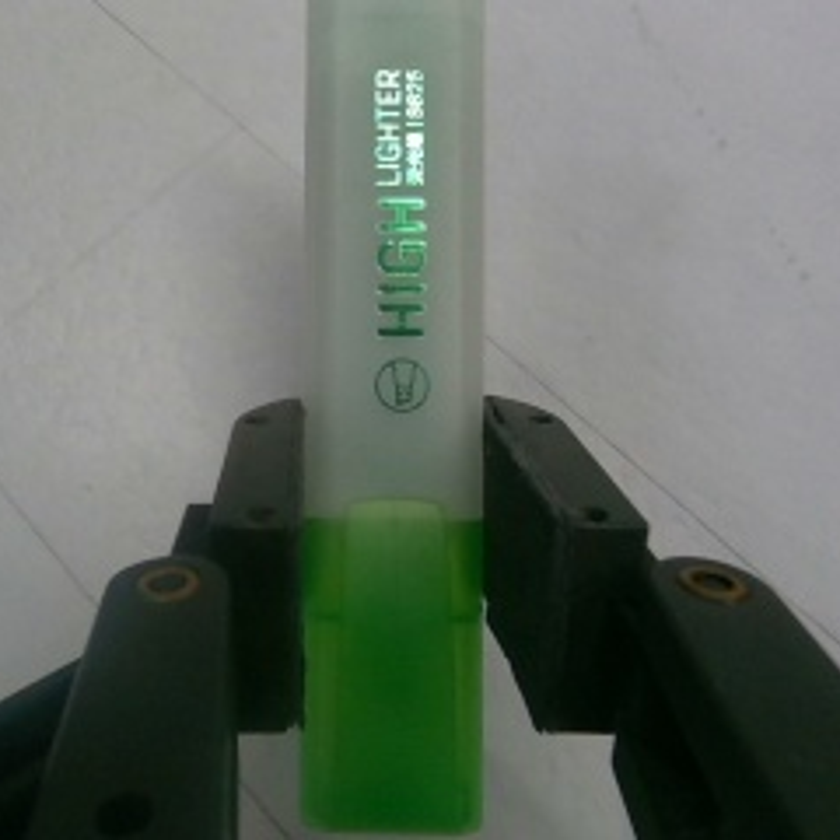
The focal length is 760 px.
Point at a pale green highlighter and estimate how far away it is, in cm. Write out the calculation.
Position in the image: (393, 127)
Edge pixels: (309, 416), (477, 416)
Span in the image = 477 - 309 = 168 px
Real span ≈ 1.9 cm
Depth = focal length × real span / span in the image = 760 × 1.9 / 168 = 8.6 cm
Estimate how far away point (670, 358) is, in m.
0.16
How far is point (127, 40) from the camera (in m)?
0.19
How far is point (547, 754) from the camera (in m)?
0.14
